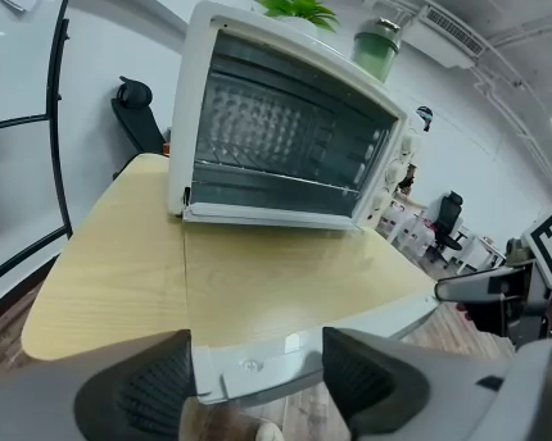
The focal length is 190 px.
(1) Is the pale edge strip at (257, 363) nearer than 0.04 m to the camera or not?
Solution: nope
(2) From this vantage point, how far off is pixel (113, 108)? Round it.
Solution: The z-distance from the camera to pixel (113, 108) is 0.69 m.
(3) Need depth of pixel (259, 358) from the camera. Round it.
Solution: From where the picture was taken, pixel (259, 358) is about 0.09 m away.
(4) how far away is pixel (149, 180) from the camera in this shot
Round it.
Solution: Pixel (149, 180) sits 0.35 m from the camera.
